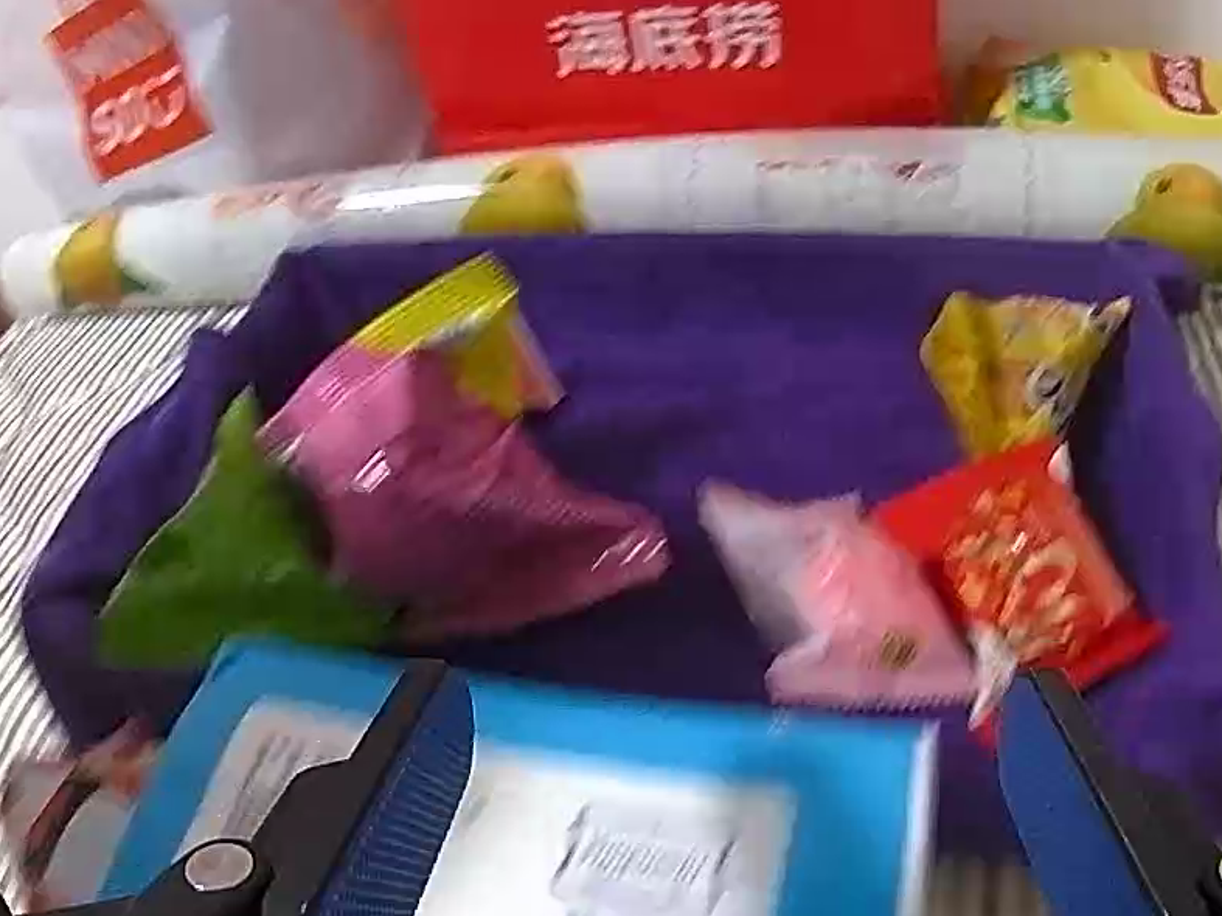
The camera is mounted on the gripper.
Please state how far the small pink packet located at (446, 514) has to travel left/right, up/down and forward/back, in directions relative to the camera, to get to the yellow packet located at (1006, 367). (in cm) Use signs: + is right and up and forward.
(+14.5, +3.8, +3.0)
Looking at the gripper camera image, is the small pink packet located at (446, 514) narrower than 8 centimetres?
Yes
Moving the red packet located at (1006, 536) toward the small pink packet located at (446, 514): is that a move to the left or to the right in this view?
left
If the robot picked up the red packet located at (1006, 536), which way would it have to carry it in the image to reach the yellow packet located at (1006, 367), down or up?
up
